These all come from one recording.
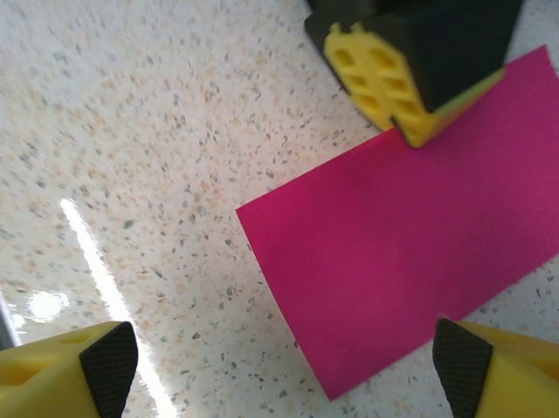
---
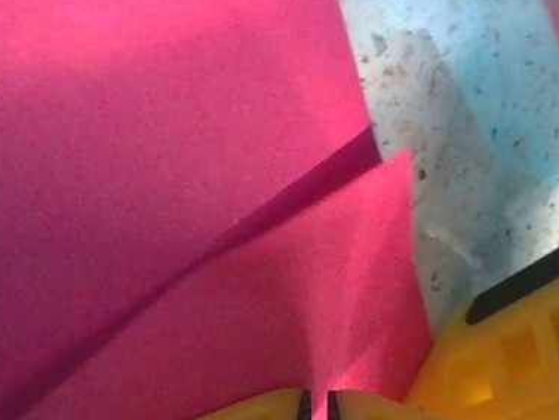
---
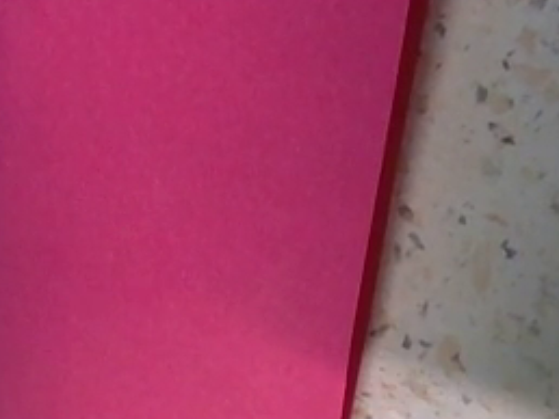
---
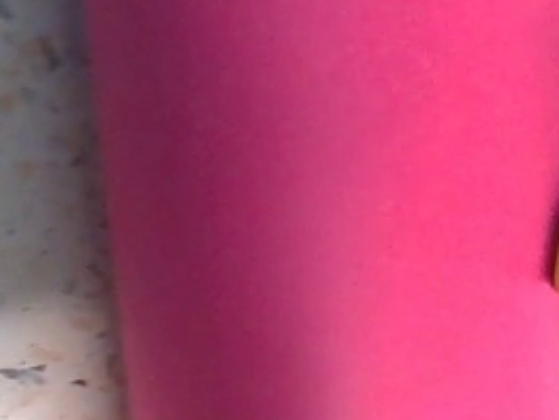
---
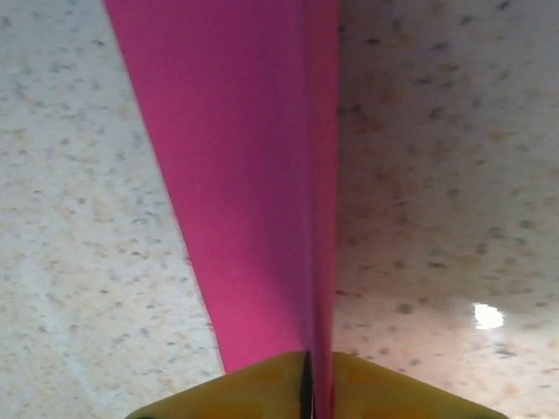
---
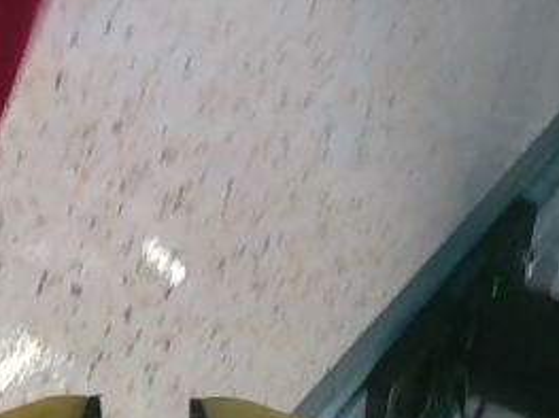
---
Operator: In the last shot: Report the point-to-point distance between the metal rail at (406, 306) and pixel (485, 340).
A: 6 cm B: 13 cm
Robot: A
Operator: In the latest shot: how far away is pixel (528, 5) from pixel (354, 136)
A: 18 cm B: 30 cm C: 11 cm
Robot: A
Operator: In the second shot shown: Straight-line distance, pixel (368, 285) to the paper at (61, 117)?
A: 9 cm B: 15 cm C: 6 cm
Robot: C
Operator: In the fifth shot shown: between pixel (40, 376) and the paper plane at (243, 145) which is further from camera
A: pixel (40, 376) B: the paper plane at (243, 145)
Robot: A
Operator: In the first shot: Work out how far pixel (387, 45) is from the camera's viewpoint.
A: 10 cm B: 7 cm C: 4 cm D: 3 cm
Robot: A
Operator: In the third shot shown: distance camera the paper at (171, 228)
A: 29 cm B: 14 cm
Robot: B
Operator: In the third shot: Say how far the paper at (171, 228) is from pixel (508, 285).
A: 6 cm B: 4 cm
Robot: A
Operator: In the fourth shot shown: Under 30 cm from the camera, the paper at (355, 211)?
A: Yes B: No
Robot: A
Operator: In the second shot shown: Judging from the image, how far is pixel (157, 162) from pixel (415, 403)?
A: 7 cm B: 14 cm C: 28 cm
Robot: A
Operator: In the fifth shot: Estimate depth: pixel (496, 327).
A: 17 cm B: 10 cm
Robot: B
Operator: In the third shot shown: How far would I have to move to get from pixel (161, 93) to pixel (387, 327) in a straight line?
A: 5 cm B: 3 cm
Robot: A
